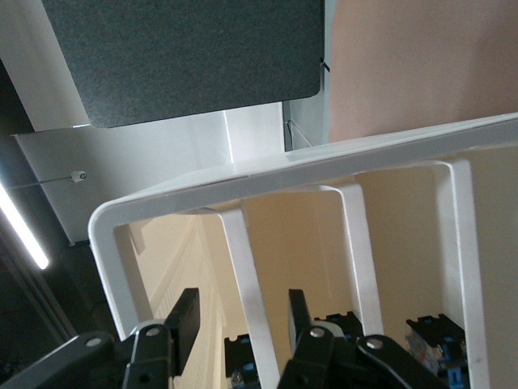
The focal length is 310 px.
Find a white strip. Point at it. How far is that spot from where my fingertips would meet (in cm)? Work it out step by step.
Where the fingertips would meet: pixel (241, 316), depth ≈ 16.4 cm
White strip: pixel (244, 267), depth ≈ 16.9 cm
Forward = object depth - fingertip depth = 16.9 - 16.4 = 0.5 cm
Right of the fingertips ≈ 0.1 cm
Down from the fingertips ≈ -2.5 cm
Total distance = sqrt(forward^2 + right^2 + down^2) = sqrt(0.5^2 + 0.1^2 + (-2.5)^2) = 2.6 cm
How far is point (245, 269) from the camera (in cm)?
16.9
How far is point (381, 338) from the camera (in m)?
0.11
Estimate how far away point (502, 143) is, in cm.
19.5
